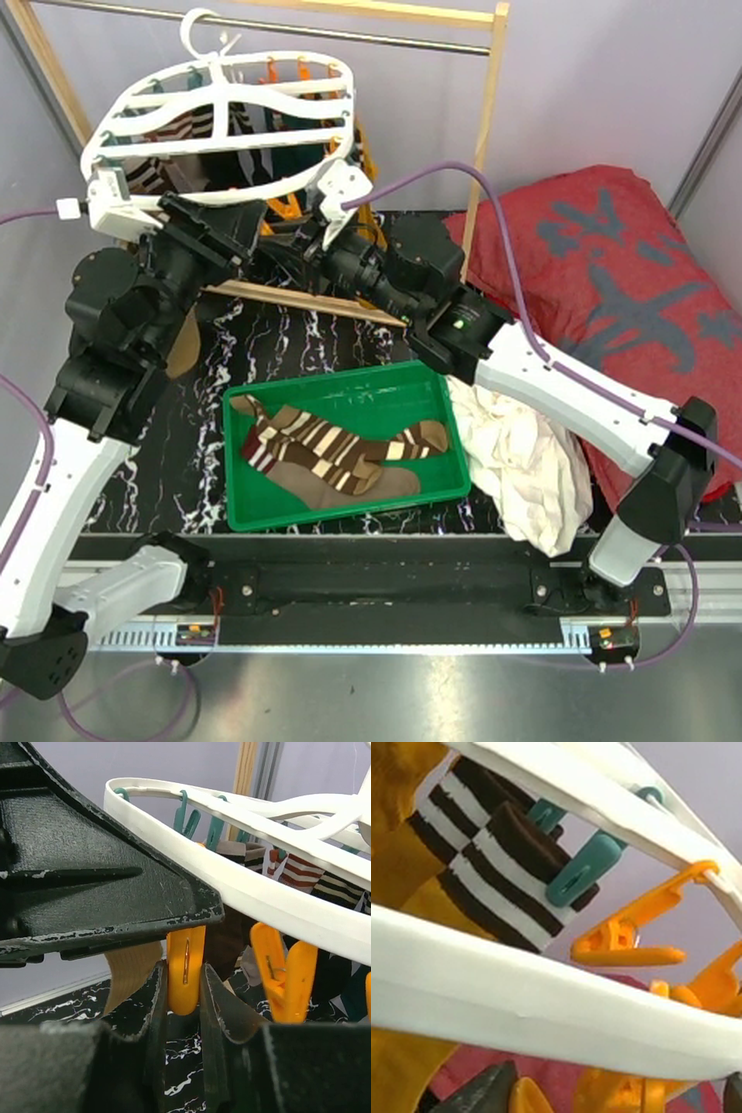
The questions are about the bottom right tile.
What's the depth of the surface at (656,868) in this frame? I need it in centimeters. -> The surface at (656,868) sits about 79.1 cm away.
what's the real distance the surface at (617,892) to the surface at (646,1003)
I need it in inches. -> Close to 26.9 in.
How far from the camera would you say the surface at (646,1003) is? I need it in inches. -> Estimated at 5.3 in.
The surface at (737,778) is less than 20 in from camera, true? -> Nope.
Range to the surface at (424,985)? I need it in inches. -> It's 4.4 in away.
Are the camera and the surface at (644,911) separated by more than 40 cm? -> Nope.
